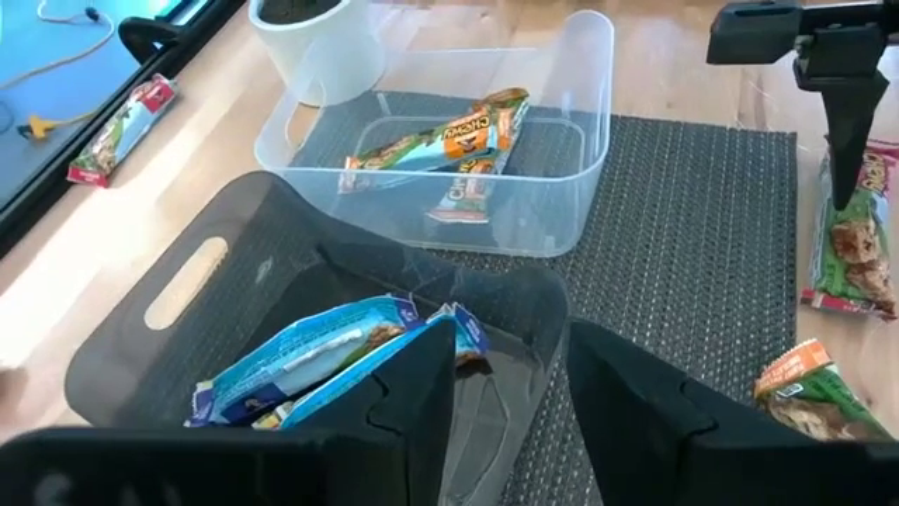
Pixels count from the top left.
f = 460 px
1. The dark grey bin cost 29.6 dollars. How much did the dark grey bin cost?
The dark grey bin cost 29.6 dollars.
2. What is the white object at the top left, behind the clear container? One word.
Pot
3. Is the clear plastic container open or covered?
The clear plastic container is open.
4. Give the two-axis move, ignoring depth, that centers the gripper on the blue bar at (323, 357). [inches] Roughly is fine. Answer in a sentence.
The gripper is lined up with the blue bar at (323, 357) once it moves 3in left and 3in down.
5. How far should I advance the hand so its fingertips are level with the blue bar at (323, 357)? [inches] Roughly is fine. Answer in a sentence.
To be level with the blue bar at (323, 357), the gripper must still advance 4in.
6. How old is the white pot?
Can't tell from the photo.
